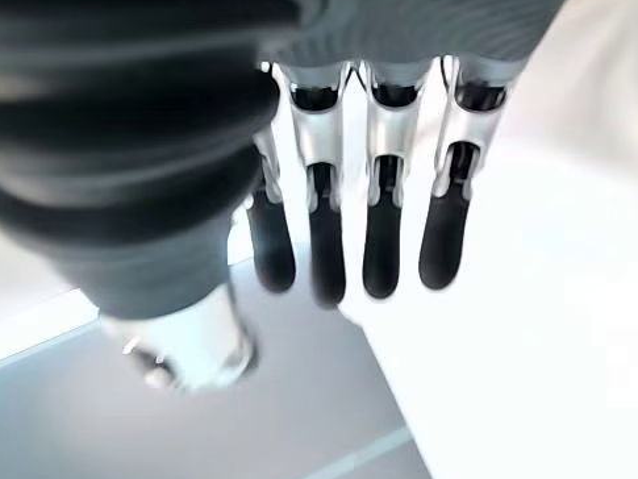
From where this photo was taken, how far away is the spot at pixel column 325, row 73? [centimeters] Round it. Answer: From the lens, the spot at pixel column 325, row 73 is about 9 cm away.
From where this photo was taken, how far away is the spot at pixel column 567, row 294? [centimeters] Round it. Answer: From the lens, the spot at pixel column 567, row 294 is about 32 cm away.
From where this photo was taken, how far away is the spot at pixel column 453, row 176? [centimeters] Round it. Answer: From the lens, the spot at pixel column 453, row 176 is about 14 cm away.
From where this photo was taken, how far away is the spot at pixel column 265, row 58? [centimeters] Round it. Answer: From the lens, the spot at pixel column 265, row 58 is about 6 cm away.
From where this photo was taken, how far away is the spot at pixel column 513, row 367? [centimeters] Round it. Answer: From the lens, the spot at pixel column 513, row 367 is about 42 cm away.
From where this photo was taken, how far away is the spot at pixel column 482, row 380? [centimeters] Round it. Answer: From the lens, the spot at pixel column 482, row 380 is about 51 cm away.
